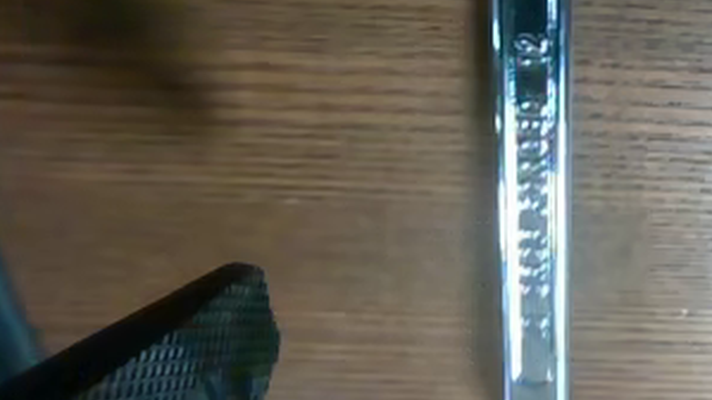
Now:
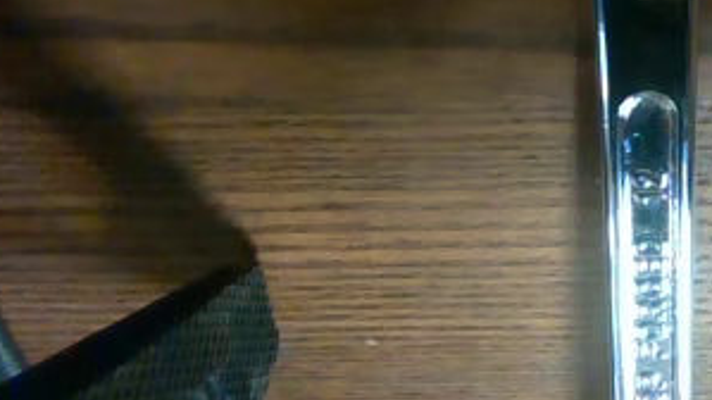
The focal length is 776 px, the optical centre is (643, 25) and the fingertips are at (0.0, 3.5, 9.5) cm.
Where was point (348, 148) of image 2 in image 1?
[277, 11]
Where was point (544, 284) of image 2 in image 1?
[446, 152]
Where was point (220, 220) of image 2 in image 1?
[163, 74]
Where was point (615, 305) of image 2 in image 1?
[502, 175]
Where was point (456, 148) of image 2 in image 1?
[370, 16]
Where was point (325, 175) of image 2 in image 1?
[256, 35]
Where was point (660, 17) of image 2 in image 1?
out of view
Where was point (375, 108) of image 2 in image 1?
out of view
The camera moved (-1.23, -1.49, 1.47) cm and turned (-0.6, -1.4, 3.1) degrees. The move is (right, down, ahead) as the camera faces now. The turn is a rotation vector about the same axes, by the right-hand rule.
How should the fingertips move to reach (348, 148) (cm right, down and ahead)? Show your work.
In image 1: (277, 11)
Lens distortion: small
With the camera's turn undone = (277, 11) rotated by (0.6, 1.4, -3.1) degrees = (299, 22)
Shift in y = 22 − 148 = -126 px
Pixels from centre = 22 − 25 = -3 px
Depth = (focal length × move down − pixels from centre × move ahead) / shift = (776 × (-1.49) − (-3) × 1.47) / (-126) = (-1156.24 − (-4.41)) / (-126) = -1151.83 / (-126) = 9.1 cm
Right of the camera = (x − centre x) × depth / focal length = (348 − 643) × 9.1 / 776 = -3.5 cm
Down from the camera = (y − centre y) × depth / focal length = (148 − 25) × 9.1 / 776 = 1.4 cm
Offset = (right, down, depth) − fingertips = (-3.5, 1.4, 9.1) − (0.0, 3.5, 9.5) = (-3.5, -2.1, -0.4) cm
Between the fingers? no
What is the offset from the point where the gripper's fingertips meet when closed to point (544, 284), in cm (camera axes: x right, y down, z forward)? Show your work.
In image 1: (446, 152)
Lens distortion: small
With the camera's turn undone = (446, 152) rotated by (0.6, 1.4, -3.1) degrees = (473, 153)
Shift in y = 153 − 284 = -131 px
Pixels from centre = 153 − 25 = 128 px
Depth = (focal length × move down − pixels from centre × move ahead) / shift = (776 × (-1.49) − 128 × 1.47) / (-131) = (-1156.24 − 188.16) / (-131) = -1344.4 / (-131) = 10.3 cm
Right of the camera = (x − centre x) × depth / focal length = (544 − 643) × 10.3 / 776 = -1.3 cm
Down from the camera = (y − centre y) × depth / focal length = (284 − 25) × 10.3 / 776 = 3.4 cm
Offset = (right, down, depth) − fingertips = (-1.3, 3.4, 10.3) − (0.0, 3.5, 9.5) = (-1.3, -0.1, 0.8) cm
Between the fingers? maybe
